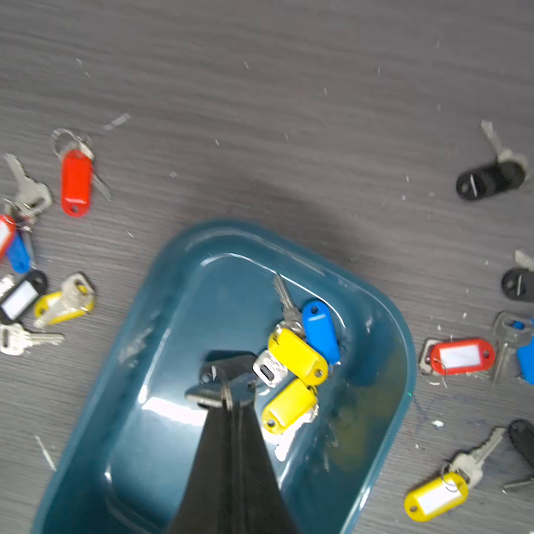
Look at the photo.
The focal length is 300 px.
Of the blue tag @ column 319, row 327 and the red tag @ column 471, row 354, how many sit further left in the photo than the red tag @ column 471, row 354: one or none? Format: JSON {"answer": "one"}
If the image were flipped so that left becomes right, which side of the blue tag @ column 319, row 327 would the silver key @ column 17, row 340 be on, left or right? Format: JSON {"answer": "right"}
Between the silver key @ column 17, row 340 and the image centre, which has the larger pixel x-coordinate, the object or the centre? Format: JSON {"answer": "the centre"}
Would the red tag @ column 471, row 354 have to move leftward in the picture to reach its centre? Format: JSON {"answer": "yes"}
